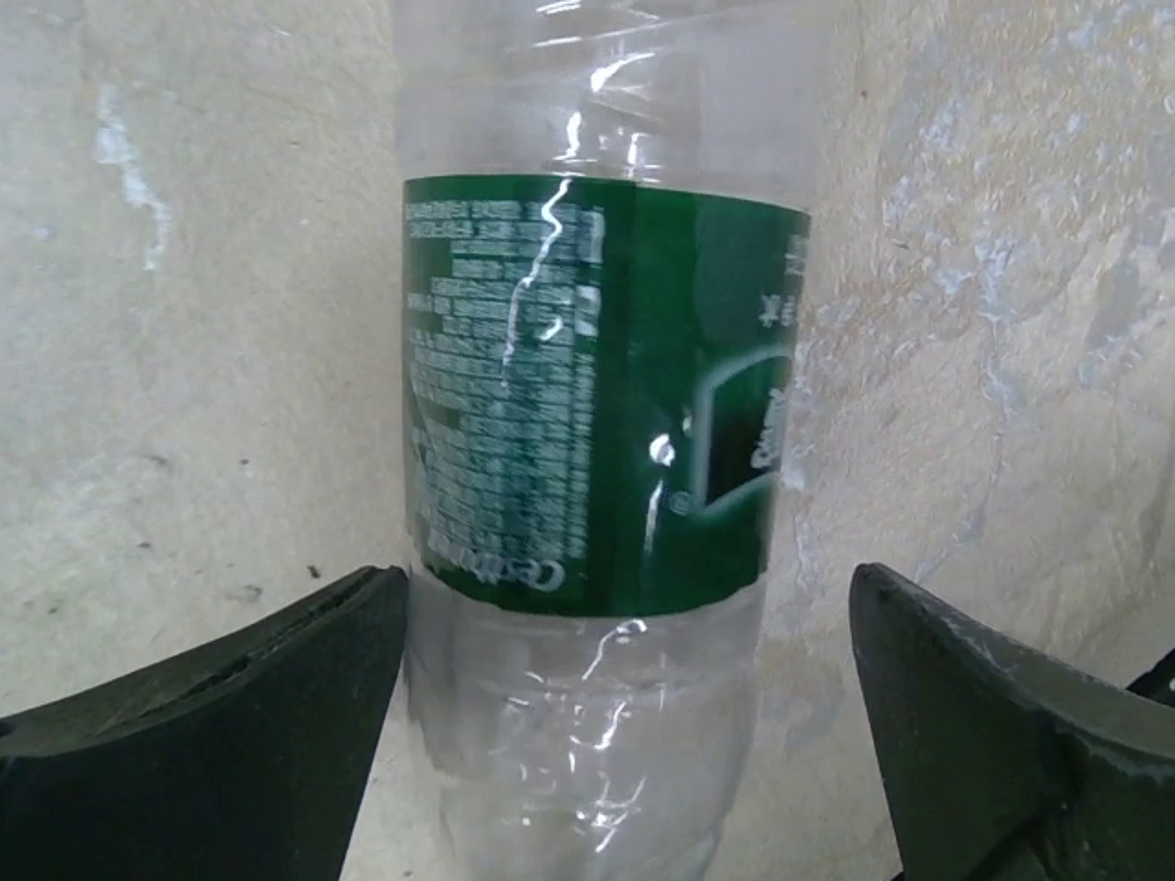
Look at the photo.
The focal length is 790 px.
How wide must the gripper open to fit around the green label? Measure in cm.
5.4 cm
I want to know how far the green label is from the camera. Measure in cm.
9.4 cm
